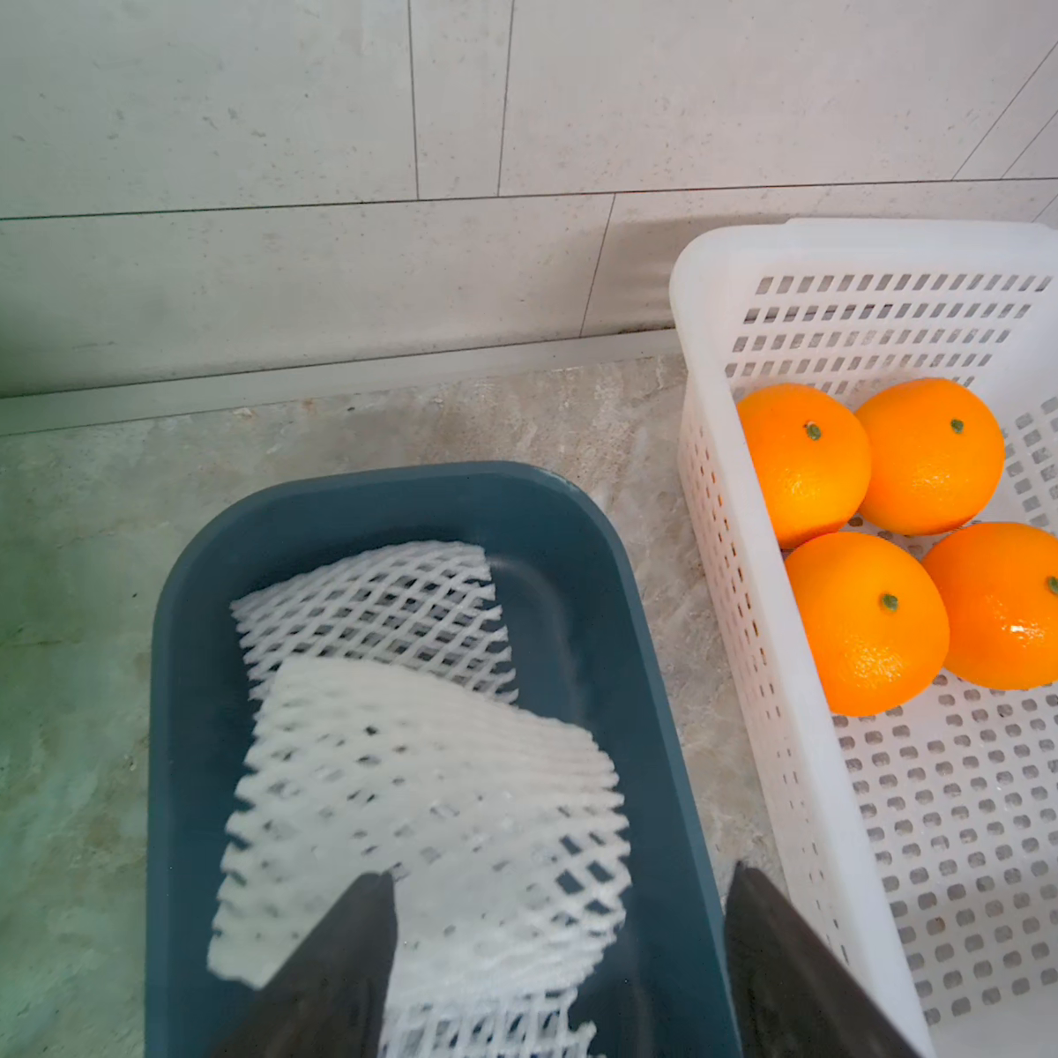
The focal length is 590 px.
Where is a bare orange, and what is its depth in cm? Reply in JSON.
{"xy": [807, 438], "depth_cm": 26.4}
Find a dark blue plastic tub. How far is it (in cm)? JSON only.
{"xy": [653, 997], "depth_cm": 22.4}
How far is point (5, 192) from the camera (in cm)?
21.6
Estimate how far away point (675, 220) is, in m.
0.308
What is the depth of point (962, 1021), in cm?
24.1
